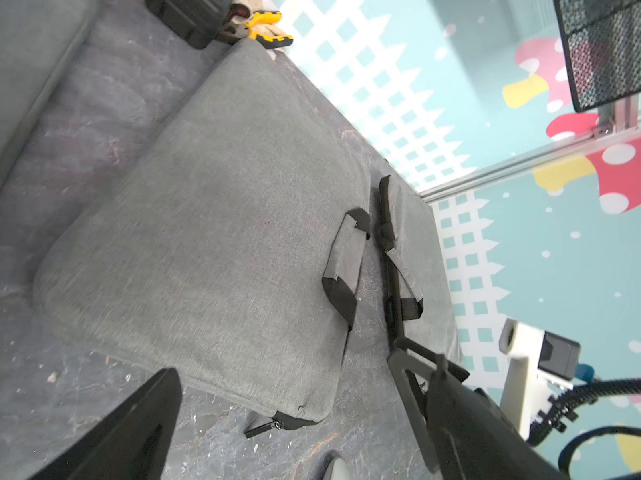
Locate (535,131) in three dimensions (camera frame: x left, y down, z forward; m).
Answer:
(-0.511, -0.244, 0.678)

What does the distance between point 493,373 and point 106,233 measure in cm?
77.5

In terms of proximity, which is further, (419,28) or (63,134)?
(419,28)

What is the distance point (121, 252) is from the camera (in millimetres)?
190

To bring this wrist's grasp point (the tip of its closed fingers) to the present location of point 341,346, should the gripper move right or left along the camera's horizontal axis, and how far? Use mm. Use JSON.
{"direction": "right", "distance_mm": 34}

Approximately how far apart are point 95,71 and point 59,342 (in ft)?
0.74

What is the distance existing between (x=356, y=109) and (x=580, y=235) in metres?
0.56

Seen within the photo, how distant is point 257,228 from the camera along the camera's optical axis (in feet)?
0.96

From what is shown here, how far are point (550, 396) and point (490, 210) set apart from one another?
2.083ft

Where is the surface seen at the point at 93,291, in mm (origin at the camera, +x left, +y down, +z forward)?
(156, 33, 173)

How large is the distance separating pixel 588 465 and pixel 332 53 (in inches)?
33.35

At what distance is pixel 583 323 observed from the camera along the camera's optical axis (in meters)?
0.58

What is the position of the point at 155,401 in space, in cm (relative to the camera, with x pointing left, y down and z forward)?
(5.2, 4.7, 8.1)

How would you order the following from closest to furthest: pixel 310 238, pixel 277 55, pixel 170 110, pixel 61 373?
pixel 61 373, pixel 170 110, pixel 310 238, pixel 277 55

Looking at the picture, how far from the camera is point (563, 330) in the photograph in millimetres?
598

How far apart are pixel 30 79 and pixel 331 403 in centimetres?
38.8

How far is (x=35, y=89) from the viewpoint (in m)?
0.17

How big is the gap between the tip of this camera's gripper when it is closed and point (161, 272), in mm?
167

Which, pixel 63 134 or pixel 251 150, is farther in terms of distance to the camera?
pixel 251 150

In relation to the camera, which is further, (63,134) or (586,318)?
(586,318)

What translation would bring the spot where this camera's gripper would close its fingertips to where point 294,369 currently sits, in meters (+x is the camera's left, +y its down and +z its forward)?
(0.021, 0.080, 0.191)

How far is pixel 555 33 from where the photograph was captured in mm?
493

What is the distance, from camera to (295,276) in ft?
1.05

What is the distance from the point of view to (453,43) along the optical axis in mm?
511

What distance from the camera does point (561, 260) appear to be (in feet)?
2.09

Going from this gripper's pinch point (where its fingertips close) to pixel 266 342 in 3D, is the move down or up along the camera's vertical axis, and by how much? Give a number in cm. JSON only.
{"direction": "down", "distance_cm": 4.7}

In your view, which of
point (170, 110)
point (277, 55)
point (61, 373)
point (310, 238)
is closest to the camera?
point (61, 373)
